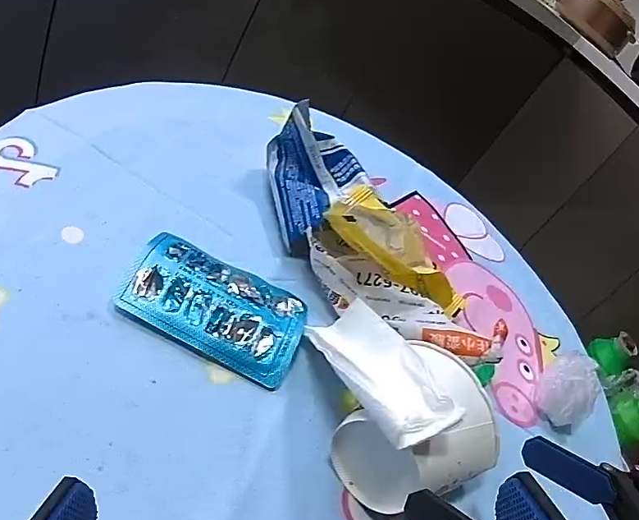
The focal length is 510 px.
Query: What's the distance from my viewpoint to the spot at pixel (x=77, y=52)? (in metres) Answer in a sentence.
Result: From the look of it, the spot at pixel (x=77, y=52) is 0.693 m from the camera.
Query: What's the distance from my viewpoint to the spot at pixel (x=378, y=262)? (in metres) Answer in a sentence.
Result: From the look of it, the spot at pixel (x=378, y=262) is 0.320 m from the camera.
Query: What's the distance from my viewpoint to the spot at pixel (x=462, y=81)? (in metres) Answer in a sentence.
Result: From the look of it, the spot at pixel (x=462, y=81) is 1.269 m from the camera.
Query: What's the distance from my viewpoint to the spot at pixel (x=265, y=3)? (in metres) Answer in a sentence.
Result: From the look of it, the spot at pixel (x=265, y=3) is 0.811 m from the camera.
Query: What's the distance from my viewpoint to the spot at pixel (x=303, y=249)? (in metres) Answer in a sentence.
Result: From the look of it, the spot at pixel (x=303, y=249) is 0.334 m from the camera.
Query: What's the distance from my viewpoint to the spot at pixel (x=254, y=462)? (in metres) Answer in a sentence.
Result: From the look of it, the spot at pixel (x=254, y=462) is 0.225 m from the camera.
